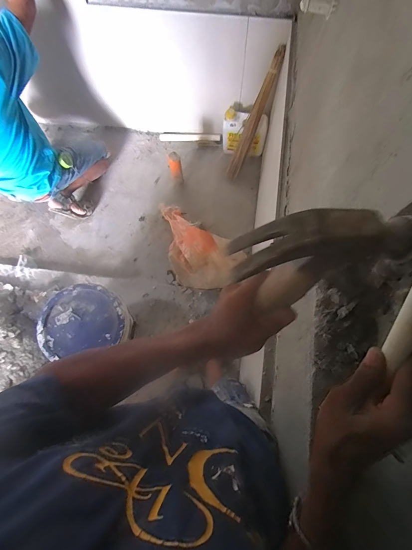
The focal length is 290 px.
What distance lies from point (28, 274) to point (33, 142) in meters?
0.63

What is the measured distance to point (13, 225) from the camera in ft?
4.97

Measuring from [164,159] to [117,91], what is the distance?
38.0cm

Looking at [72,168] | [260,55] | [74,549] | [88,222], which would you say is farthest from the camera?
[88,222]

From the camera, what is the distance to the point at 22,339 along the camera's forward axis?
125.5cm

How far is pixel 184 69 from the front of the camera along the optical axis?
4.283ft

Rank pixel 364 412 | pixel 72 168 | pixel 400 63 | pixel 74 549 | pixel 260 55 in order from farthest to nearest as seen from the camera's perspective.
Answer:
pixel 72 168, pixel 260 55, pixel 400 63, pixel 364 412, pixel 74 549

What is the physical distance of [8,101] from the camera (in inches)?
36.98

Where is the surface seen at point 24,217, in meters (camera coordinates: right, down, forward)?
(-0.953, -0.302, 1.511)

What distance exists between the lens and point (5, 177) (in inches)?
45.27

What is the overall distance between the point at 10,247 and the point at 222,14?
1413 mm

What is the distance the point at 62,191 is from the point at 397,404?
145.5cm

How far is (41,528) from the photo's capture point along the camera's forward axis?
0.18 metres

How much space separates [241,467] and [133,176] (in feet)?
4.85

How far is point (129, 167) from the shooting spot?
1.53 m

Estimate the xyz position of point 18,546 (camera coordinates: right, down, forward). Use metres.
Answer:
(-0.107, 0.155, 0.165)

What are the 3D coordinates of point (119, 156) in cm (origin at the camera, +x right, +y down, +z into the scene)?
(-45.8, -62.8, 153.3)

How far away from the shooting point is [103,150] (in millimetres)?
1403

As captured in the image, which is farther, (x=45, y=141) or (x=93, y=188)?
(x=93, y=188)

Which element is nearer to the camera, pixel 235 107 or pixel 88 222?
pixel 235 107

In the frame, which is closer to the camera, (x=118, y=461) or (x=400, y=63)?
(x=118, y=461)

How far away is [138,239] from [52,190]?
0.43 m

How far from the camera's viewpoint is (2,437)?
0.780 ft
